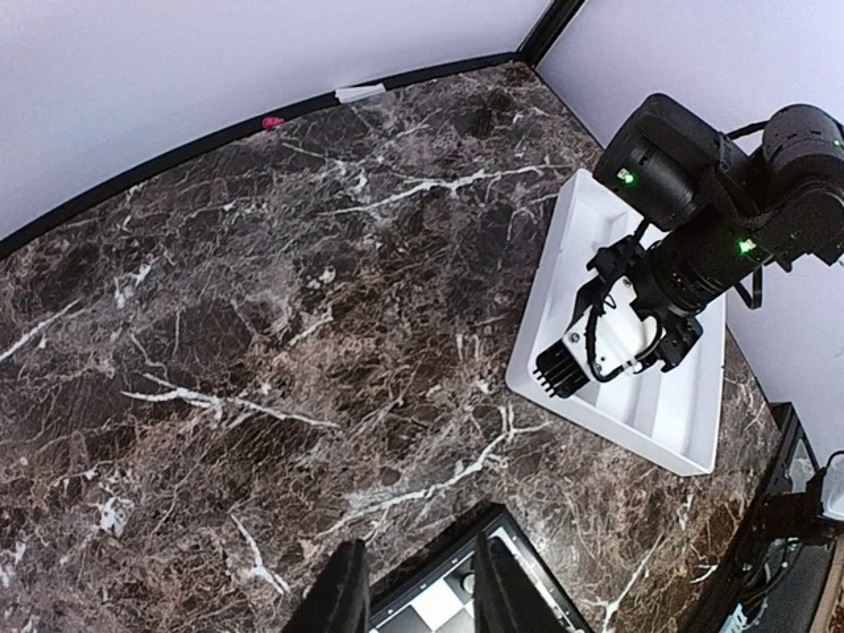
the white tray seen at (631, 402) approach depth from fingertips = 11.8 inches
the white tray horizontal side vs hand = right
